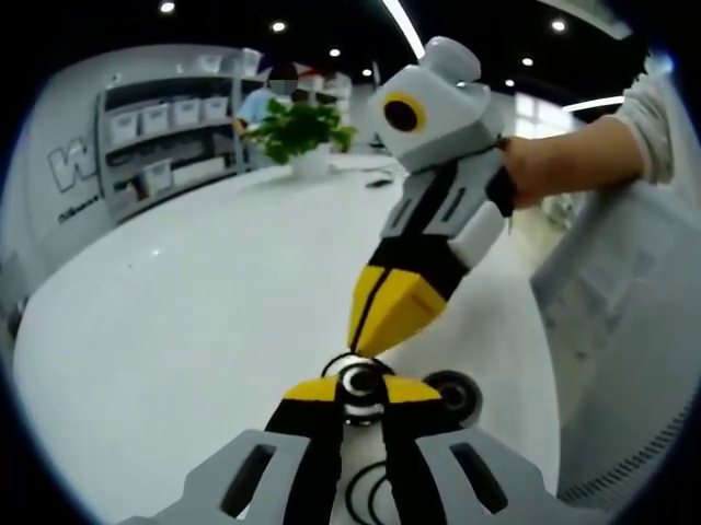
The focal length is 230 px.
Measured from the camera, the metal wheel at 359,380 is 0.123 m away.
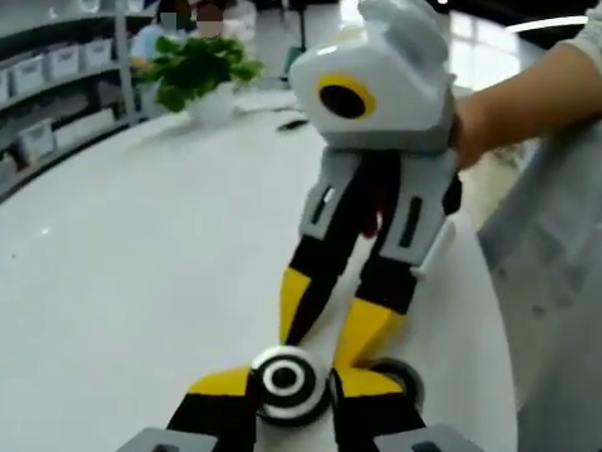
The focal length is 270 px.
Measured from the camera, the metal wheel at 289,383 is 0.115 m away.
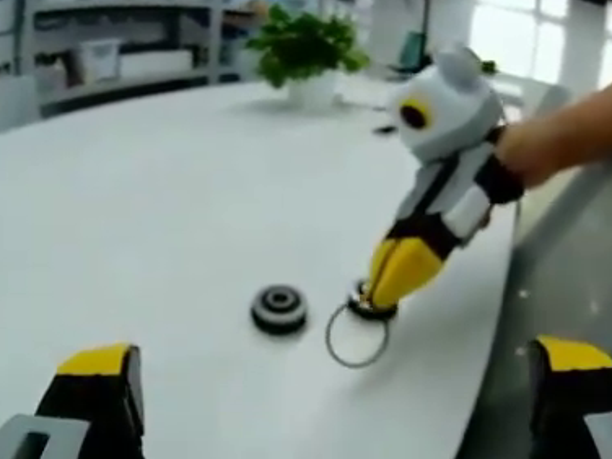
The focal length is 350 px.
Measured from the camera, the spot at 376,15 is 4.657 m away.
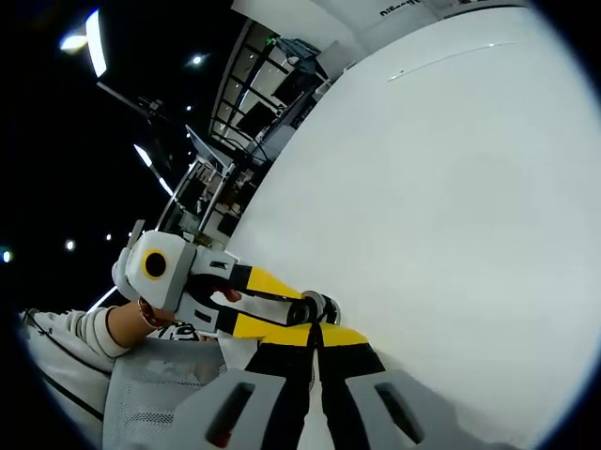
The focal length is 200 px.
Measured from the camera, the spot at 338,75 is 1.738 m away.
